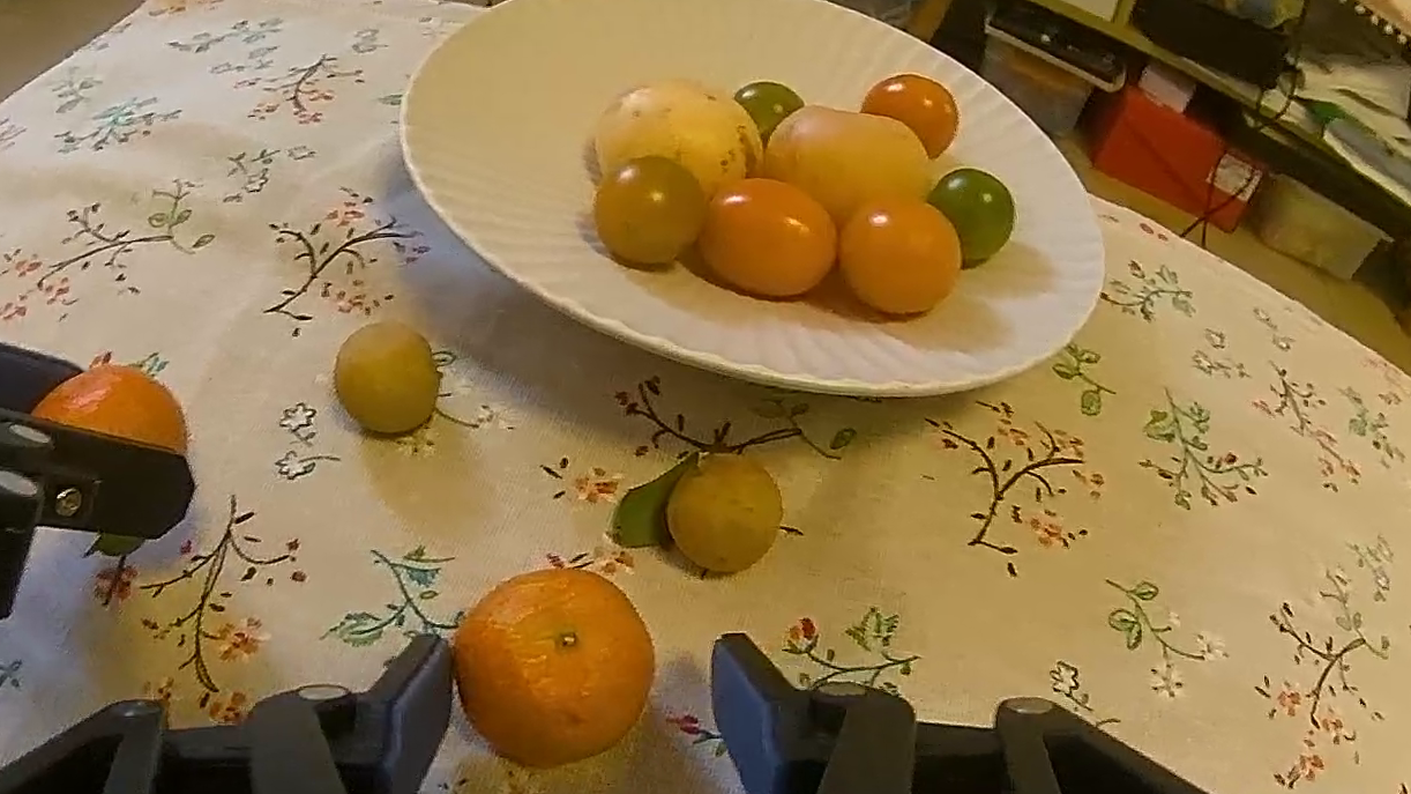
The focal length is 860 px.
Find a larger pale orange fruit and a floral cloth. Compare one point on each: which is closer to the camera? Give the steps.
Larger pale orange fruit: at (552, 658), depth ≈ 14.9 cm
Floral cloth: at (1219, 533), depth ≈ 20.0 cm
Depths: 14.9 < 20.0
Closer: larger pale orange fruit
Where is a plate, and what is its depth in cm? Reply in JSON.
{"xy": [501, 110], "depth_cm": 25.0}
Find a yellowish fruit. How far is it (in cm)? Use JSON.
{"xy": [693, 125], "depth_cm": 22.9}
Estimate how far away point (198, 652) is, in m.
0.173
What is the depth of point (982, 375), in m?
0.177
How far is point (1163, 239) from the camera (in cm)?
28.8
